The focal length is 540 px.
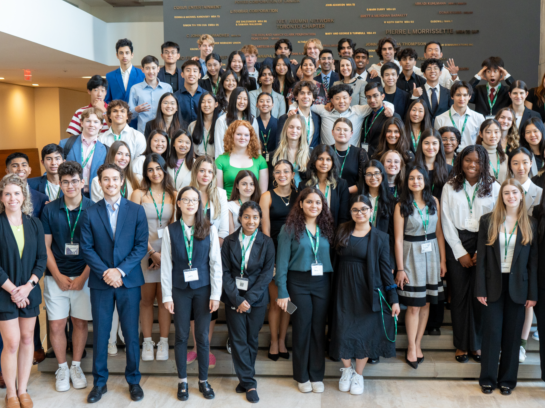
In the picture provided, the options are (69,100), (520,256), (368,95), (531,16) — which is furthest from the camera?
(69,100)

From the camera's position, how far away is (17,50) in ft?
28.6

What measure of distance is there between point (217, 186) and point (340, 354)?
1.65 meters

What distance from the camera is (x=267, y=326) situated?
4.76 m

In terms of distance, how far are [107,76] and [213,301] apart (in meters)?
3.73

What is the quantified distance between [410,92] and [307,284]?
9.98 ft

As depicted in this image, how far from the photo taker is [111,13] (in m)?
12.4

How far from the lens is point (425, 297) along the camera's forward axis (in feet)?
14.1

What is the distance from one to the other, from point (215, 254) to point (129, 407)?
127 cm

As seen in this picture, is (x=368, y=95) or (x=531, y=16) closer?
(x=368, y=95)

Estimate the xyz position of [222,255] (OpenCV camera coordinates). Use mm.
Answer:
(-378, 387, 4110)

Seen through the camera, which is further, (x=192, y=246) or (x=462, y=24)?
(x=462, y=24)

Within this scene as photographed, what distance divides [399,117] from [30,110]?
13.0 m

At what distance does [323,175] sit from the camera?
4426 mm

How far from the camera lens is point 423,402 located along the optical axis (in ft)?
13.1

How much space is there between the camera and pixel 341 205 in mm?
4452

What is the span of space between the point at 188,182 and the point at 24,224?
144cm

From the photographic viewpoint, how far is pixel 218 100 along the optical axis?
19.6 feet

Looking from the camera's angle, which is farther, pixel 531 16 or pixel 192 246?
pixel 531 16

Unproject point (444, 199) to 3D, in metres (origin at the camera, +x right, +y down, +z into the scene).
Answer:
(1.39, -0.04, 4.37)

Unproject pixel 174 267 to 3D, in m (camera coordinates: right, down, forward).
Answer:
(-0.72, 0.47, 4.01)

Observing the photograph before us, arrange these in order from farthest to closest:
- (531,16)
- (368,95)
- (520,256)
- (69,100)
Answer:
(69,100) → (531,16) → (368,95) → (520,256)

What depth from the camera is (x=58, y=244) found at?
4.16m
